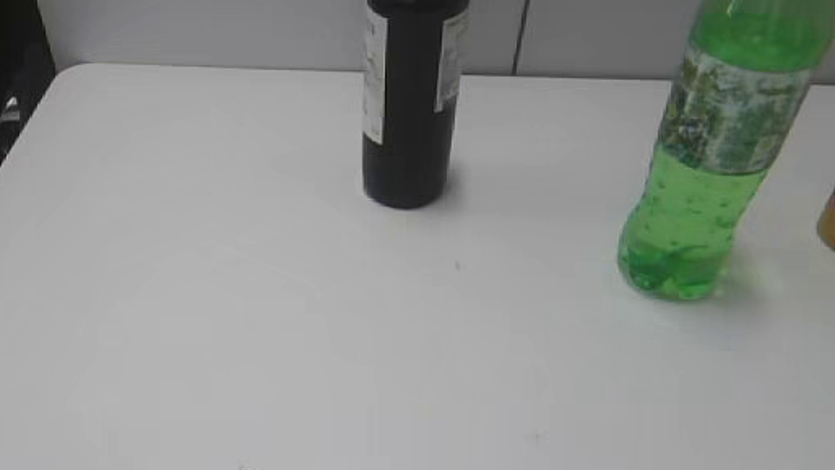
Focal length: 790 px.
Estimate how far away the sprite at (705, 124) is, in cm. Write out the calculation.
Real span ≈ 5.6 cm
Opposite edges: (666, 106), (775, 157)
Apparent span = √((775 - 666)² + (157 - 106)²) = 120 px
Distance from the camera = focal length × real span / apparent span = 790 × 5.6 / 120 = 36.9 cm
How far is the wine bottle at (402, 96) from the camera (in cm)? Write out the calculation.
Real span ≈ 5.6 cm
Opposite edges: (362, 95), (456, 99)
Apparent span = √((456 - 362)² + (99 - 95)²) = 94 px
Distance from the camera = focal length × real span / apparent span = 790 × 5.6 / 94 = 47.1 cm
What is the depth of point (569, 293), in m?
0.479
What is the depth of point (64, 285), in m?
0.469
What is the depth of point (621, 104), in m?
0.629
